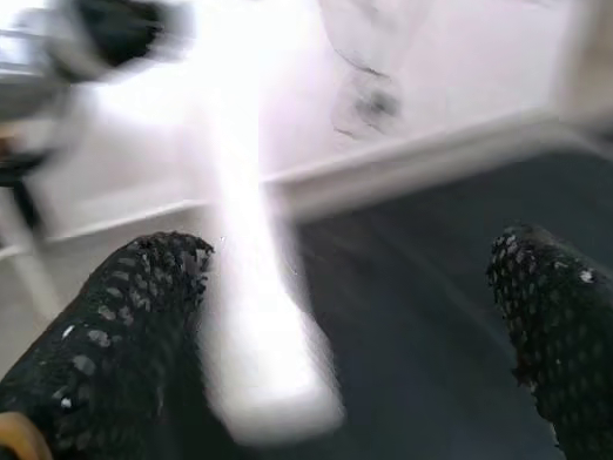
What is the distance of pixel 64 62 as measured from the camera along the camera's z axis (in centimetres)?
29.3

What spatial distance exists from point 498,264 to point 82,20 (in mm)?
281

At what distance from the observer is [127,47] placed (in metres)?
0.285

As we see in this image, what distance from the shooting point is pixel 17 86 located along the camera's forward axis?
306mm

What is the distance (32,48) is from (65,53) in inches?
1.15

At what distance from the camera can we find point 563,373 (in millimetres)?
75

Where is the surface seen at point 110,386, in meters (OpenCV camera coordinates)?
(-0.026, 0.021, 0.064)

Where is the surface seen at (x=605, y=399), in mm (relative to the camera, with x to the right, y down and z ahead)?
(41, 23, 66)

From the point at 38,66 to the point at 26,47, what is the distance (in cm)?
1.3

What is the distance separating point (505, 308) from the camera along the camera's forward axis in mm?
95

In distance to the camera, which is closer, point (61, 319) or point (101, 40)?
point (61, 319)

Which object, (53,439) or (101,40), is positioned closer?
(53,439)

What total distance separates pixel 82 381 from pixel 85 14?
27.8cm

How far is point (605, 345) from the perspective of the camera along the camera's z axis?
0.222 feet

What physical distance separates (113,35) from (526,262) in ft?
0.912

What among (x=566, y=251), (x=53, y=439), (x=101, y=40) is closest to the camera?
(x=53, y=439)

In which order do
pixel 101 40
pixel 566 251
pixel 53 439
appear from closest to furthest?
pixel 53 439
pixel 566 251
pixel 101 40

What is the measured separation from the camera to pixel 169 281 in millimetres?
83

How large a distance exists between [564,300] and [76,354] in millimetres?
73

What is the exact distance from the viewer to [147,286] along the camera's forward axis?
0.077m

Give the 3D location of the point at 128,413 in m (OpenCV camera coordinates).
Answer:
(-0.025, 0.026, 0.066)

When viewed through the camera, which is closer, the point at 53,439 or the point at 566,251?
the point at 53,439

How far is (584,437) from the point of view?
0.070m
